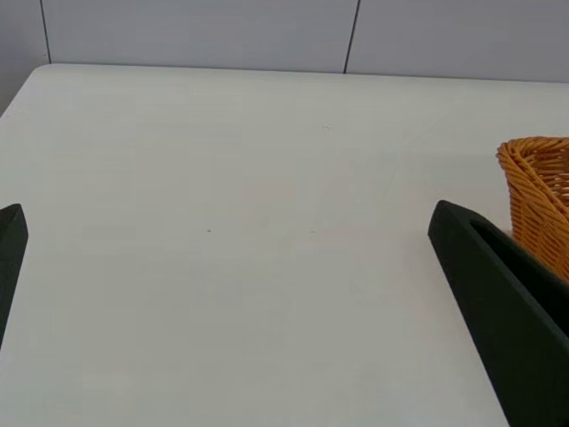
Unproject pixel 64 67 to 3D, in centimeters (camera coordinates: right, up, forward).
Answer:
(-27.8, 18.5, 65.3)

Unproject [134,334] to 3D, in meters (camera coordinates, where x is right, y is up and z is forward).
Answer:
(-0.103, -0.082, 0.352)

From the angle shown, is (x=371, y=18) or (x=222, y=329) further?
(x=371, y=18)

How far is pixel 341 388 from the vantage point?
13.71 inches

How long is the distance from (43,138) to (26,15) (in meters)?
0.221

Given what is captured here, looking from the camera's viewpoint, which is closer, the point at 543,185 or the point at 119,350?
the point at 119,350

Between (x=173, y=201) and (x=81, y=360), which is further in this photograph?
(x=173, y=201)

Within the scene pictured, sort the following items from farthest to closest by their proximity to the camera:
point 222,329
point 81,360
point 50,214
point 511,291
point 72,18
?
1. point 72,18
2. point 50,214
3. point 222,329
4. point 81,360
5. point 511,291

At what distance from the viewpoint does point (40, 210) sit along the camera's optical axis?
0.434 meters

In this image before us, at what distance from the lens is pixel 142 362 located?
0.335 metres

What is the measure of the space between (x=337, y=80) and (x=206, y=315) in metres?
0.437

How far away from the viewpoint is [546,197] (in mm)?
378

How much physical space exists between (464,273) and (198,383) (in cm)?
24.9

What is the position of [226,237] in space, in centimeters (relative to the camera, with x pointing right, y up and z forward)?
(-5.0, -2.0, 44.4)

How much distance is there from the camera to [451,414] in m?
0.348

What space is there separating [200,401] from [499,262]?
0.836ft

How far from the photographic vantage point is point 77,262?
0.394 metres

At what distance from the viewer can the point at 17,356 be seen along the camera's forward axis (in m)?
0.320

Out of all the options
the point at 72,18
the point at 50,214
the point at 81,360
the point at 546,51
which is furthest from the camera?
the point at 546,51

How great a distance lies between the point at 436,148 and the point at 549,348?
53.9 cm

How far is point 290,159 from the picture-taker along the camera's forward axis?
553 mm

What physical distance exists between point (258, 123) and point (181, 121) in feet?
0.279

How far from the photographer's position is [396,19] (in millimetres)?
703
